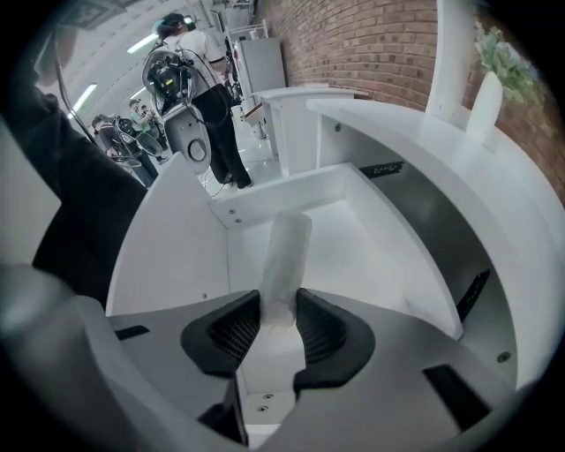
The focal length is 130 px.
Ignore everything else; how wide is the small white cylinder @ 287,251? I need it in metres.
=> Something like 0.031m.
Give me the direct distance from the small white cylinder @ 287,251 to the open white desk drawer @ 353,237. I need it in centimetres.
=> Around 18.6cm, point to point.
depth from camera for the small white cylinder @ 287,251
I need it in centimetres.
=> About 9.8cm.
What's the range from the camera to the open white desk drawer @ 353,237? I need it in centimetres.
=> Roughly 23.2cm.
